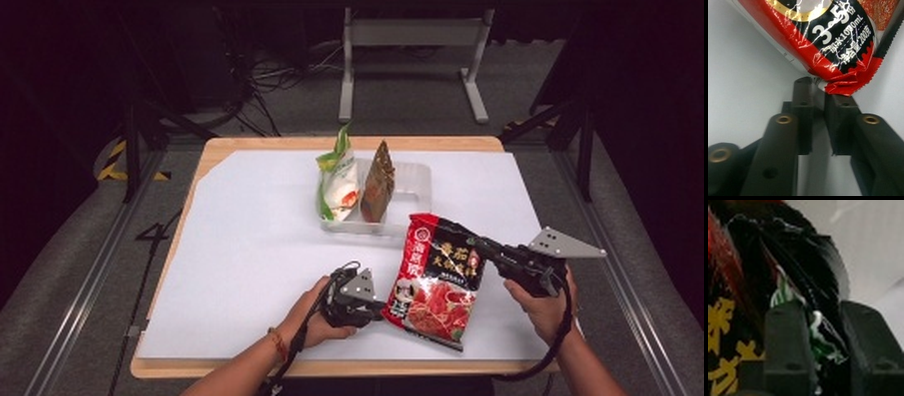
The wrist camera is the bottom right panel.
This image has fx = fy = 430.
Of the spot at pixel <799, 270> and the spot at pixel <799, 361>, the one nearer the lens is the spot at pixel <799, 361>.
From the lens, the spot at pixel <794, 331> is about 8.8 cm away.
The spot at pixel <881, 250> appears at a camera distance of 27.0 cm.
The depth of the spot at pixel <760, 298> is 11.6 cm.
